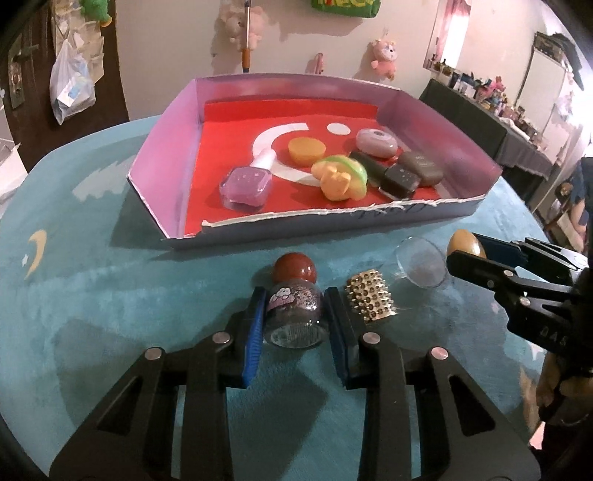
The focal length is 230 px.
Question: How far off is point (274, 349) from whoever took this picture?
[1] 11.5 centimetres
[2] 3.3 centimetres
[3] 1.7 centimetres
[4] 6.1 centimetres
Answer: 1

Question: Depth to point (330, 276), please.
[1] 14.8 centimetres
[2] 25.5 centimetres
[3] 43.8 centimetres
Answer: 1

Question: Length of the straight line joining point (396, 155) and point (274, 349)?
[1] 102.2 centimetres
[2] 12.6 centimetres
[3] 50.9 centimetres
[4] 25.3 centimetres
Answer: 4

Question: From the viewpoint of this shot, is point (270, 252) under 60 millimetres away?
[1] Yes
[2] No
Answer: 2

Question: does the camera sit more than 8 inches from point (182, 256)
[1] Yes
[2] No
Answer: 2

